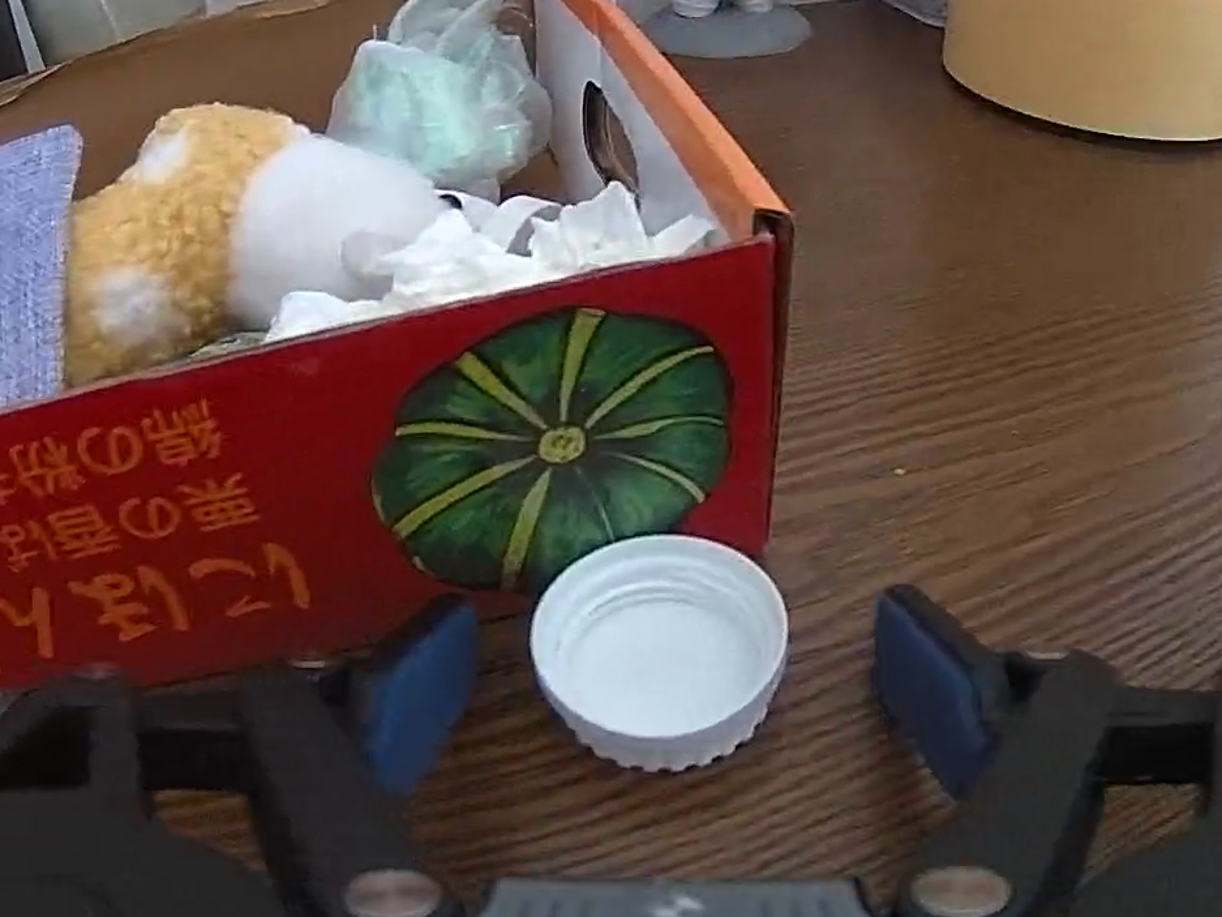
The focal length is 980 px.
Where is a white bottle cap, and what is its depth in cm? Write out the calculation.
Position in the image: (657, 658)
Endpoints: (530, 653), (788, 653)
Size in the image = 788 - 530 = 258 px
True size ≈ 4.1 cm
Distance = focal length × true size / size in the image = 980 × 4.1 / 258 = 15.6 cm
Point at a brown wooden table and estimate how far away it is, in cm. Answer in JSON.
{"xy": [1079, 309], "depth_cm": 24.9}
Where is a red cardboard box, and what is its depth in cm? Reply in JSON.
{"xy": [192, 531], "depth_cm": 14.0}
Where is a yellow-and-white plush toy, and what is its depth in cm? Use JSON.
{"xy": [218, 244], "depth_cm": 21.4}
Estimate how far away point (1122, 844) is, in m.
0.127
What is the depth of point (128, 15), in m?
0.344
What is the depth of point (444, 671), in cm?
12.8
